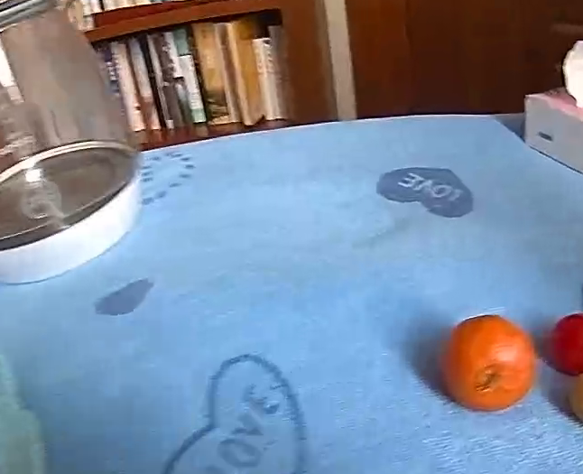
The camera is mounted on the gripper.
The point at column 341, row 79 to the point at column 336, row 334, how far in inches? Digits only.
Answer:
40.5
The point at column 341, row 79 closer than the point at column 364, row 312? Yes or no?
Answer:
no
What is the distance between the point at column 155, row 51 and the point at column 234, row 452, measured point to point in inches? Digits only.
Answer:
40.7
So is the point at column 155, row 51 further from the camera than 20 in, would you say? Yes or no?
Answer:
yes
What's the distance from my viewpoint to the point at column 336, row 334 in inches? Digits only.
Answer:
10.3
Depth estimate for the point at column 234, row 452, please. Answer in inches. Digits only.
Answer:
8.2
